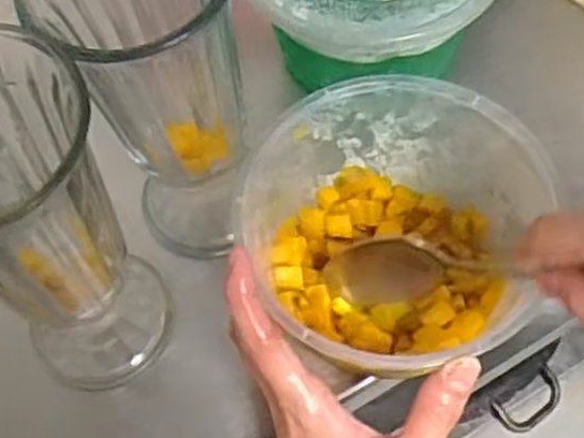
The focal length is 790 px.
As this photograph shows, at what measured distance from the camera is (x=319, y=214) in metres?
0.430

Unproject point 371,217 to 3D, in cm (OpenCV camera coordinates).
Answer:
(4.3, -0.1, 42.7)

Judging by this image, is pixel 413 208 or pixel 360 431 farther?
pixel 413 208

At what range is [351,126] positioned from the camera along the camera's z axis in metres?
0.410

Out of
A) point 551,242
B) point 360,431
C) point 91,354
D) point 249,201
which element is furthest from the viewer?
point 91,354

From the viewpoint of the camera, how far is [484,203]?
41.3cm

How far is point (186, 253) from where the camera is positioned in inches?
17.47

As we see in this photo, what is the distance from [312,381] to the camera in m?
0.340

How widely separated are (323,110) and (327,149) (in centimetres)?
2.7

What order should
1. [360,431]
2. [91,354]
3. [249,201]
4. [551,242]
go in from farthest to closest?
[91,354] → [249,201] → [360,431] → [551,242]

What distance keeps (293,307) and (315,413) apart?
2.55 inches

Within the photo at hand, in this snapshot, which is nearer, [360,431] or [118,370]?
[360,431]

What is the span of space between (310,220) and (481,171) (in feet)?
0.303

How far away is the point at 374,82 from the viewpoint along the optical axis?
1.287 feet

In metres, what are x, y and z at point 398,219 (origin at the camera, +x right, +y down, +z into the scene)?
(0.058, 0.000, 0.433)

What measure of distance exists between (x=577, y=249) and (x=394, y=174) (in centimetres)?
17.6

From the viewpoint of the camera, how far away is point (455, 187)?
0.426 m

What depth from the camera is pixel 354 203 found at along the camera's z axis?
42.9 centimetres

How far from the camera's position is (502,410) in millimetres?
1100

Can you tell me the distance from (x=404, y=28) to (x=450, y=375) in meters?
0.187

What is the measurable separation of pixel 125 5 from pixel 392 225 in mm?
205

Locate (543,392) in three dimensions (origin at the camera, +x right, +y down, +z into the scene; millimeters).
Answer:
(352, 243, 1118)

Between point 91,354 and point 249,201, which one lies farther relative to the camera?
point 91,354
